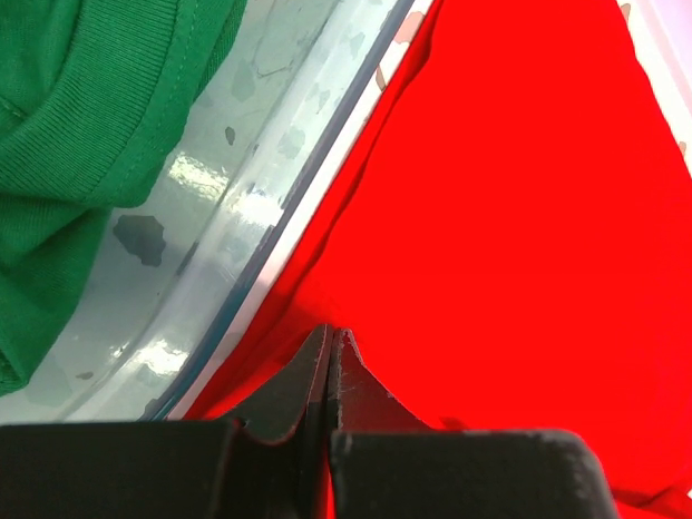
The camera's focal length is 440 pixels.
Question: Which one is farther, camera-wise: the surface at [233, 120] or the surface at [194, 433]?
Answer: surface at [233, 120]

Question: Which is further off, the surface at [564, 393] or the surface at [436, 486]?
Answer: surface at [564, 393]

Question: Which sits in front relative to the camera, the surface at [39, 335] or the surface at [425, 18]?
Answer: surface at [39, 335]

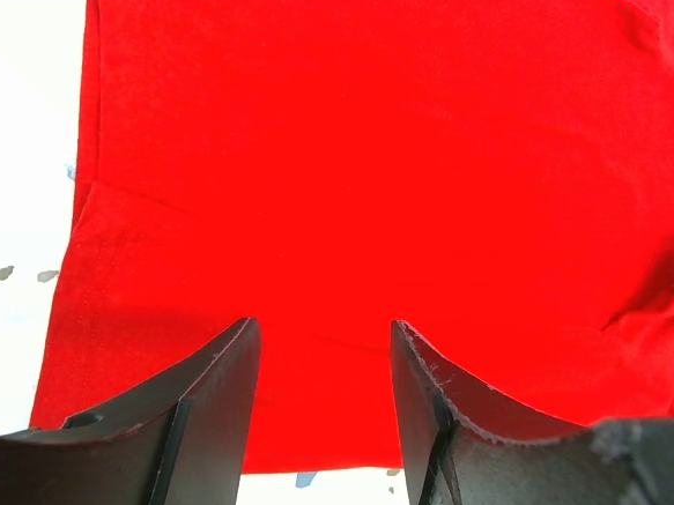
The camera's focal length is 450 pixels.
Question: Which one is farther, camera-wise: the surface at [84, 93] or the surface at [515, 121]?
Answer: surface at [515, 121]

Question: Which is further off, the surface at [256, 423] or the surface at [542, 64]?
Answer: surface at [542, 64]

